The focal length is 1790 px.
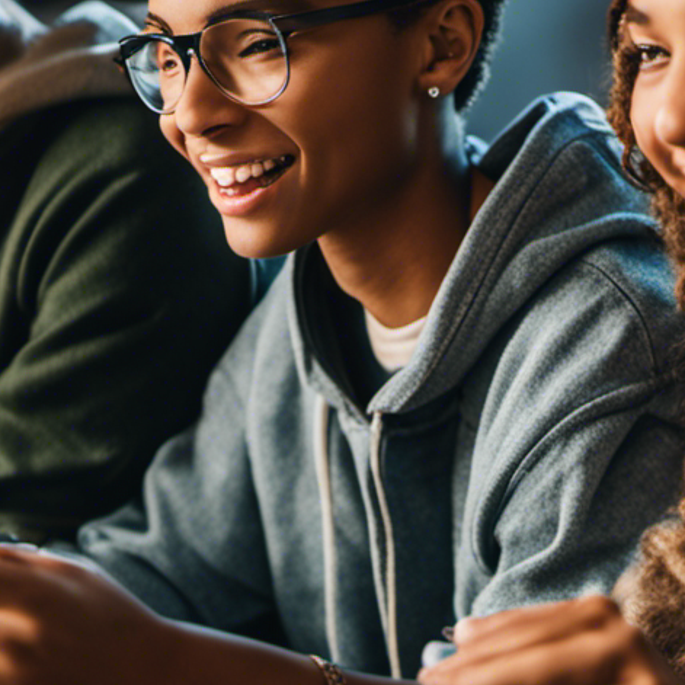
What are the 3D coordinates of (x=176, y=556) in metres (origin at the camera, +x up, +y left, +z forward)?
(-0.17, 0.13, 1.45)

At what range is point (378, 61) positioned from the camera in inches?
49.7

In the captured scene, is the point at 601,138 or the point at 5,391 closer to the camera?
the point at 601,138

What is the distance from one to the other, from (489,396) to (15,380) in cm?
49

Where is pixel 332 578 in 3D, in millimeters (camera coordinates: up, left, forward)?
(-179, 8, 1375)

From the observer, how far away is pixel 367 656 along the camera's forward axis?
54.6 inches

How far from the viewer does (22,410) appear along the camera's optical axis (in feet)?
5.02

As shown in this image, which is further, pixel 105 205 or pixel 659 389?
pixel 105 205

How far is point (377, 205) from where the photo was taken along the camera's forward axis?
1299 mm

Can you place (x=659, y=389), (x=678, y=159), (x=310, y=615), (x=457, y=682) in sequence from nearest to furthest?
1. (x=457, y=682)
2. (x=678, y=159)
3. (x=659, y=389)
4. (x=310, y=615)

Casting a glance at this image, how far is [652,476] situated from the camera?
3.79 ft

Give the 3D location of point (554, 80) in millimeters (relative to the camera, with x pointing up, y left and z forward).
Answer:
(777, -629, 5324)

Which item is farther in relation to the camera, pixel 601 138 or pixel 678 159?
pixel 601 138

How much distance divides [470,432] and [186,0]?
36 cm

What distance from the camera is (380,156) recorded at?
1272 mm

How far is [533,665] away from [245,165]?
1.86 feet

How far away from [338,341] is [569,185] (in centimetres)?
23

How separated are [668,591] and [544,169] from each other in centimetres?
33

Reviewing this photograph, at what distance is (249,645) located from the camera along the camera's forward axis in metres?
0.97

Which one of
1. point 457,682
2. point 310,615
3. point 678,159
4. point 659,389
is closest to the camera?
point 457,682

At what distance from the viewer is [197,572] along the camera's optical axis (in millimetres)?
1449

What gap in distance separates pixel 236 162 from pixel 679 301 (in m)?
0.33

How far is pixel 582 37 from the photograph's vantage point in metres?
5.31
